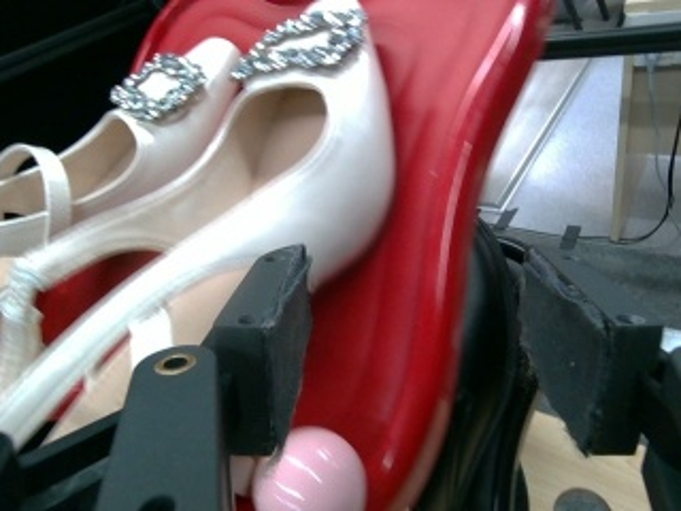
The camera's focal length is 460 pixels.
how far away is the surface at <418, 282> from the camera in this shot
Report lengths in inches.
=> around 6.5 in
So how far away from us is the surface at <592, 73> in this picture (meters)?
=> around 2.428 m
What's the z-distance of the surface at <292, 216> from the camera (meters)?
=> around 0.162 m
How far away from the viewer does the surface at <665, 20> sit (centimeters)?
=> around 74.3 cm
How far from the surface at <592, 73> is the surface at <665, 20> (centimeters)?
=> around 197.3 cm
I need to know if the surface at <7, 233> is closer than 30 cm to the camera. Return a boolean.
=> true
